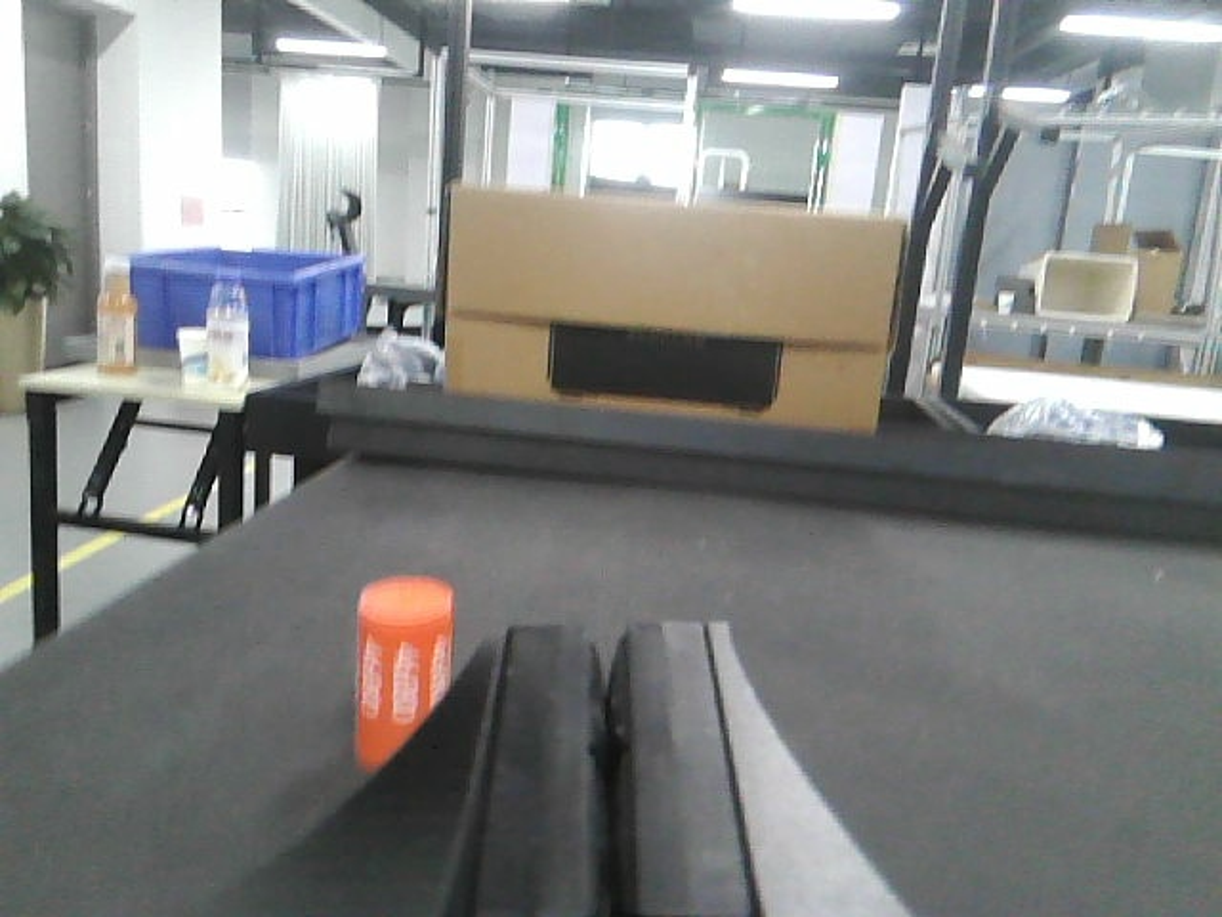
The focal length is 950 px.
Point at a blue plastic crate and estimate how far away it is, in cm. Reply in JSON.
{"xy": [302, 295], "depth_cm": 170.4}
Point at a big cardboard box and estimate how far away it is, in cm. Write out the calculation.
Position in the image: (600, 300)
Edge pixels: (448, 284), (889, 326)
Apparent size = √((889 - 448)² + (326 - 284)²) = 443 px
Actual size ≈ 45.6 cm
Distance from the camera = focal length · actual size / apparent size = 950 · 45.6 / 443 = 97.8 cm
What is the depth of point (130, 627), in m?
0.60
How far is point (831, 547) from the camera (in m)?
0.85
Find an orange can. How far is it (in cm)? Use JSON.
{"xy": [405, 635], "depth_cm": 44.9}
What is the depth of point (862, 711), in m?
0.56
